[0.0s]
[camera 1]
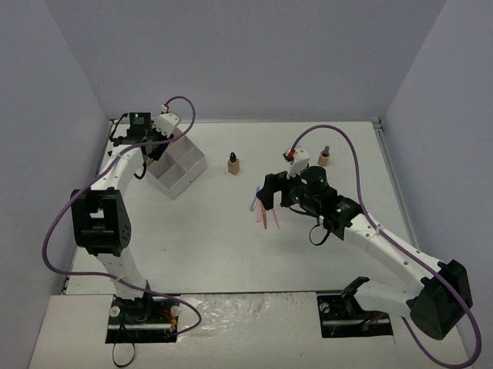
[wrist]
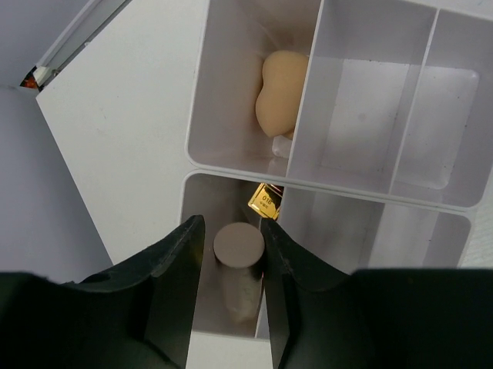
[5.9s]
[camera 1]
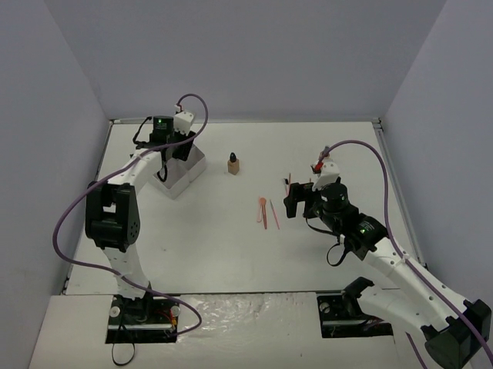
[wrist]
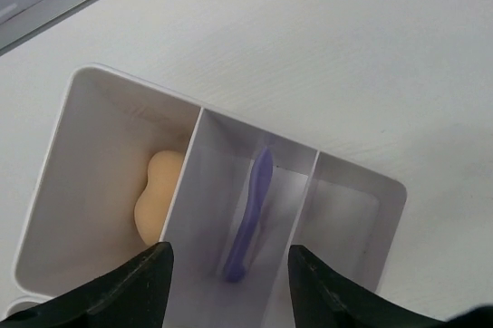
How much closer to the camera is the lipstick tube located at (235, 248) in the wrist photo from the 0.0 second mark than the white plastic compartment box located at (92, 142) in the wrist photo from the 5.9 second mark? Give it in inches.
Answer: 1.5
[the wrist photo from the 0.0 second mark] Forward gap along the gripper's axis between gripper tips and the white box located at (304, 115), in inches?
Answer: 1.7
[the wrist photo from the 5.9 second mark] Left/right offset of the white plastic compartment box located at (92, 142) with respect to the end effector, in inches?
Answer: 2.4 left
